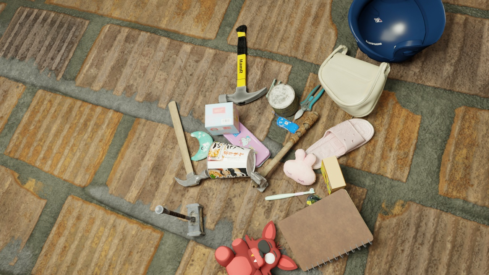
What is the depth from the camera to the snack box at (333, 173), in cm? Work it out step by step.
Edge pixels: (327, 157), (337, 190)
Physical size parallel to the image plane ≈ 10.1 cm
Size in the image = √((337 − 327)² + (190 − 157)²) = 34 px
Focal length ≈ 350 px
Distance from the camera = focal length × physical size / size in the image = 350 × 10.1 / 34 = 104.0 cm
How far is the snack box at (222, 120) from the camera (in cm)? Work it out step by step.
Edge pixels: (204, 119), (239, 119)
Physical size parallel to the image plane ≈ 11.1 cm
Size in the image = 239 − 204 = 35 px
Distance from the camera = focal length × physical size / size in the image = 350 × 11.1 / 35 = 111.0 cm
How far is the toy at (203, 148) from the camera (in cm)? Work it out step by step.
Edge pixels: (200, 131), (200, 160)
Physical size parallel to the image plane ≈ 9.9 cm
Size in the image = 160 − 131 = 29 px
Distance from the camera = focal length × physical size / size in the image = 350 × 9.9 / 29 = 119.5 cm
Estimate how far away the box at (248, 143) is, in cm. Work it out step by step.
Edge pixels: (227, 134), (261, 166)
Physical size parallel to the image plane ≈ 15.4 cm
Size in the image = √((261 − 227)² + (166 − 134)²) = 47 px
Distance from the camera = focal length × physical size / size in the image = 350 × 15.4 / 47 = 114.7 cm
